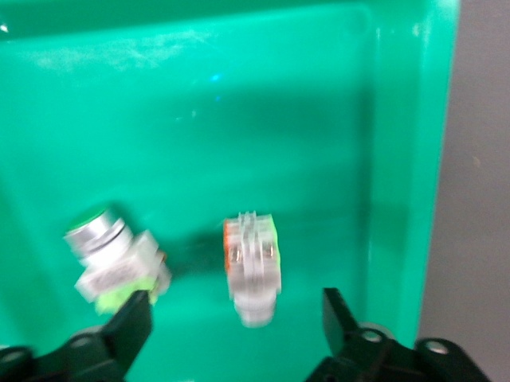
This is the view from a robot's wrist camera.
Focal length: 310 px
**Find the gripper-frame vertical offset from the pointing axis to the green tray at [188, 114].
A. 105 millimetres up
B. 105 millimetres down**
A.

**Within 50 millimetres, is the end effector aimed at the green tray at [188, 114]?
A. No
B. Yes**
A.

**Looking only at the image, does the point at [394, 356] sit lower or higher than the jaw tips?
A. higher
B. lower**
B.

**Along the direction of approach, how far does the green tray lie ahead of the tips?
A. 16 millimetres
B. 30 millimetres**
A.

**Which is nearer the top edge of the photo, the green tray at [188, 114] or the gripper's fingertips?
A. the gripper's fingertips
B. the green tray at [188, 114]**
B.

